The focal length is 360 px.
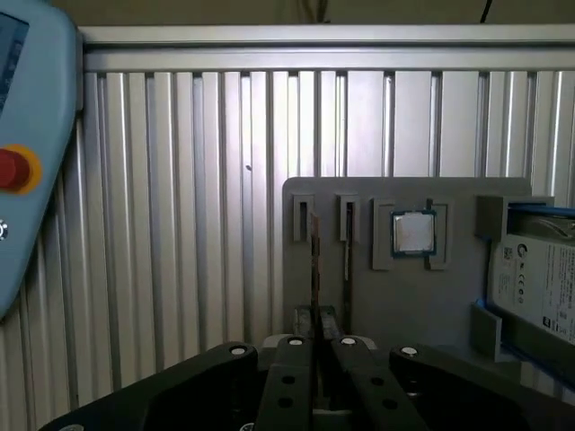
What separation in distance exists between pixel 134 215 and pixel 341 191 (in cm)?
17.7

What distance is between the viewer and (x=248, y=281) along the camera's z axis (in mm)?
307

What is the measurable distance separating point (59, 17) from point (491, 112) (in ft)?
1.124

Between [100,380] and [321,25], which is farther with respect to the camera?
[100,380]

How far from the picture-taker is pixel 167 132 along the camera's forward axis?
29.5cm

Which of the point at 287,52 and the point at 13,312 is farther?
the point at 13,312

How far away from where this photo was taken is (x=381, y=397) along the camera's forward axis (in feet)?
0.259

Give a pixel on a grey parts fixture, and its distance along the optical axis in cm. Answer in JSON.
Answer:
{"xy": [395, 306], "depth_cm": 30.0}

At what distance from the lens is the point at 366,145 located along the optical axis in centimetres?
29.5

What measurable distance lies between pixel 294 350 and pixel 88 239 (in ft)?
0.863

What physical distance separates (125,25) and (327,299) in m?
0.280

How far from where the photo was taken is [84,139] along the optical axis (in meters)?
0.297

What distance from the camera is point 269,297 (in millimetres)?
308

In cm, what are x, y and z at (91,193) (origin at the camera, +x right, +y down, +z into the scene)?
(-16.8, -2.2, 30.0)

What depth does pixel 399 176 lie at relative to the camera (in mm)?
295

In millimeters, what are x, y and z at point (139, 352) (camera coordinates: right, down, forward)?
(-132, 118, 314)

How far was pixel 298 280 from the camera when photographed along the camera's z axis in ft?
0.979
